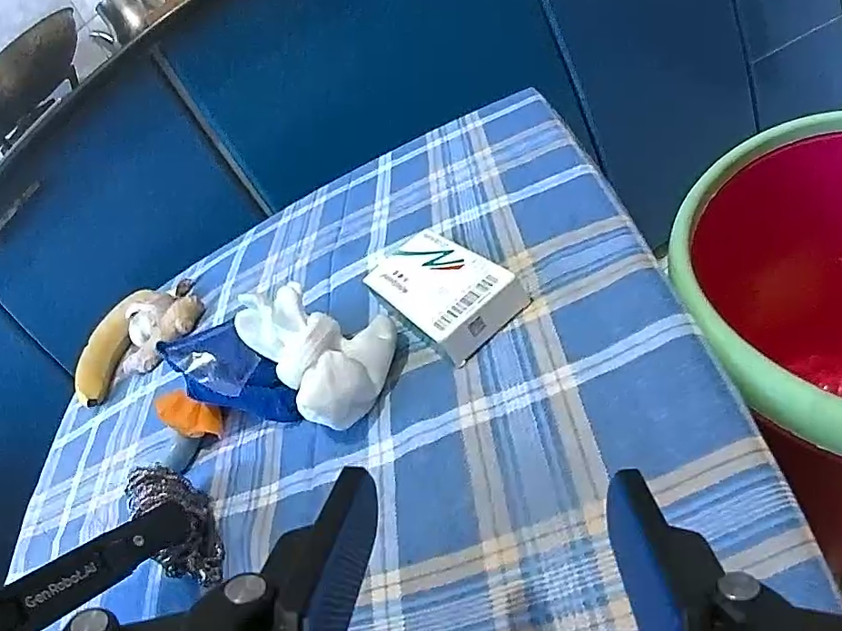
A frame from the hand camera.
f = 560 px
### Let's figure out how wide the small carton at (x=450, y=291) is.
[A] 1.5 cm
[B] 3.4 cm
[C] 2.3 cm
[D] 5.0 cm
[D] 5.0 cm

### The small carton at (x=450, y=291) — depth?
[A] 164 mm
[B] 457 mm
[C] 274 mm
[C] 274 mm

